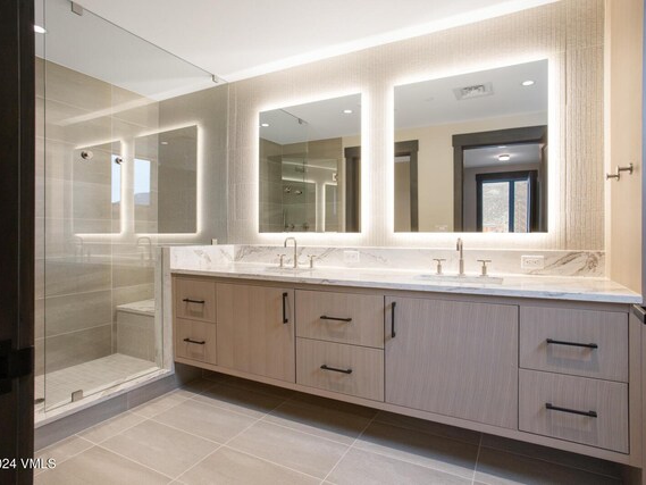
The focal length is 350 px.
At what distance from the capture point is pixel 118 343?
282 centimetres

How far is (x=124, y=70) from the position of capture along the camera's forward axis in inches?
109

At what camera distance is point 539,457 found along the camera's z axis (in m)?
1.67

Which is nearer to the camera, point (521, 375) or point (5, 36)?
point (5, 36)

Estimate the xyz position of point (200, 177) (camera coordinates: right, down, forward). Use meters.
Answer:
(-1.08, -0.57, 3.13)

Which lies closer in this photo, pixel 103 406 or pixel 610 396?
pixel 610 396

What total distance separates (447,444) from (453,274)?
0.94 metres

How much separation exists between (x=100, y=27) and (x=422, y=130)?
7.42 feet

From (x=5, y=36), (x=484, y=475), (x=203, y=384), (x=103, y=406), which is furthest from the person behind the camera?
(x=203, y=384)

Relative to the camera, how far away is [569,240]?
194cm

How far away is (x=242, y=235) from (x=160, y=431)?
5.21ft

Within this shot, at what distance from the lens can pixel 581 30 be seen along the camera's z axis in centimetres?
191

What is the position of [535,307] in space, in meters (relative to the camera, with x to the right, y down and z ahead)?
(0.90, 0.27, 1.43)

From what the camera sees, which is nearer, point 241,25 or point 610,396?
point 610,396

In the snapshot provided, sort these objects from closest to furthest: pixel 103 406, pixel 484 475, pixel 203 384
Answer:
1. pixel 484 475
2. pixel 103 406
3. pixel 203 384

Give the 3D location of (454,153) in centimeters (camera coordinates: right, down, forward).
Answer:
(87, -59, 226)

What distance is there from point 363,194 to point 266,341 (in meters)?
1.22

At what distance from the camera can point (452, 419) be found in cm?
158

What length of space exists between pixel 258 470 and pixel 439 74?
2.52m

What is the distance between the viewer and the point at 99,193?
2.84 meters

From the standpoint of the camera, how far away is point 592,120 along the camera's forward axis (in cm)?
188

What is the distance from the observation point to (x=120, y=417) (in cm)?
216

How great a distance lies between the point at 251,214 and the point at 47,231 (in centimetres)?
139
